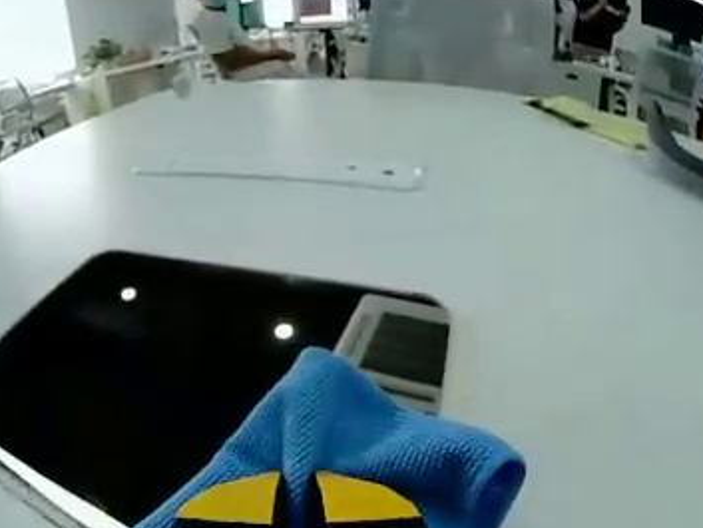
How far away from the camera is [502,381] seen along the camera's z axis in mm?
171

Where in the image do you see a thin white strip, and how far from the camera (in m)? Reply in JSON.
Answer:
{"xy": [283, 172], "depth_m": 0.371}

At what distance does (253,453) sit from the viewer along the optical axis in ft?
0.378

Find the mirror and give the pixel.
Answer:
(154, 367)

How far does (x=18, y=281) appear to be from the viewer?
0.745 feet

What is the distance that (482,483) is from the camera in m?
0.093

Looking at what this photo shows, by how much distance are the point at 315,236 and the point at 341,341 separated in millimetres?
108

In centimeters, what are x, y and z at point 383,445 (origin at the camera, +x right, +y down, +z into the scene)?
(1.1, 5.1, 11.2)

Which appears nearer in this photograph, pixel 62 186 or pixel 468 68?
pixel 62 186

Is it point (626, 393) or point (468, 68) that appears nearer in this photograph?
point (626, 393)

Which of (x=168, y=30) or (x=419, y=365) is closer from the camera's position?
(x=419, y=365)

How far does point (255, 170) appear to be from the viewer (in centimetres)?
38.2

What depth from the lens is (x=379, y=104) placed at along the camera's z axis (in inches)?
25.03

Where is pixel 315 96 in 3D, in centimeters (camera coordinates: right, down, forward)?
(-5.4, -29.5, 70.2)

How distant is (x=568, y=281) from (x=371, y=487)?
0.192 meters

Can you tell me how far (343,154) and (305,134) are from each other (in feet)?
0.308

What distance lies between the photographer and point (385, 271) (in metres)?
0.239

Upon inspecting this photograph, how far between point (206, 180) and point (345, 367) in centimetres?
28.7

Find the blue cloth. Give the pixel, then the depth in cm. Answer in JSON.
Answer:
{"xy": [363, 437], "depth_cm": 11.7}

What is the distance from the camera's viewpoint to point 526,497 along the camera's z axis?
12.4cm
